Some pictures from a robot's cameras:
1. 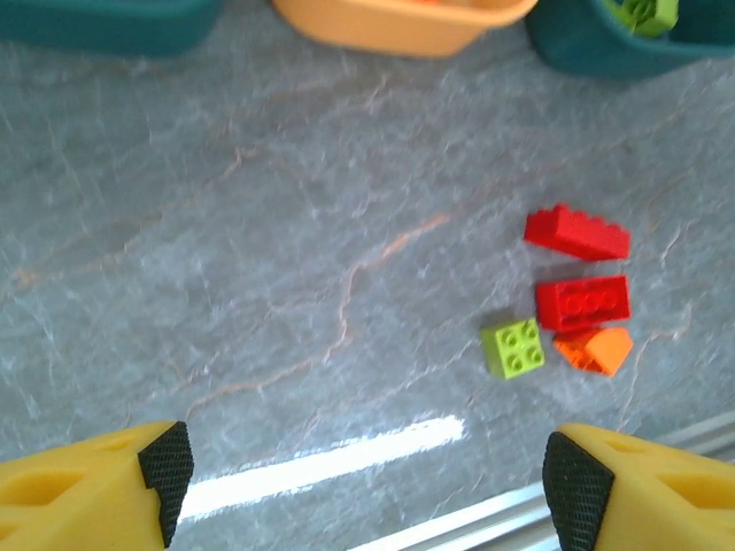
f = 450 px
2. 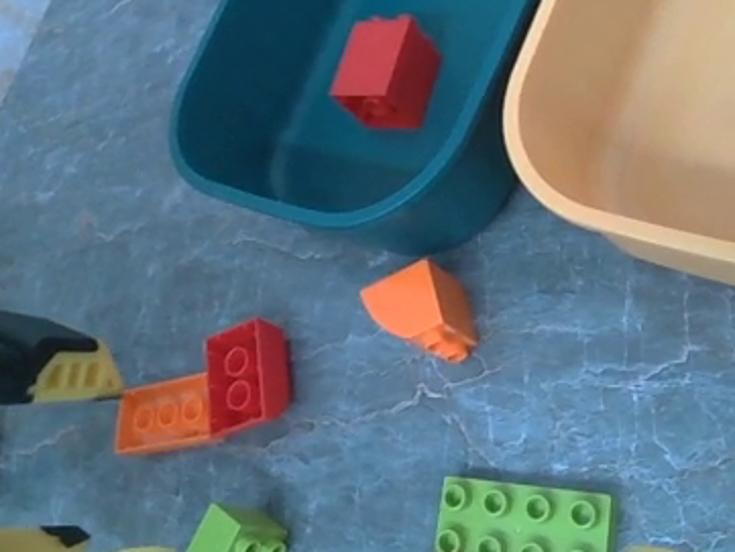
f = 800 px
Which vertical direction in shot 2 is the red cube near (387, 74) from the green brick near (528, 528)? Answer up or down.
up
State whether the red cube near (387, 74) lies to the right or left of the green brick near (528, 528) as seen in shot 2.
left
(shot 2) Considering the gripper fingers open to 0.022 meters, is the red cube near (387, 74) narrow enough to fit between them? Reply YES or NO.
NO
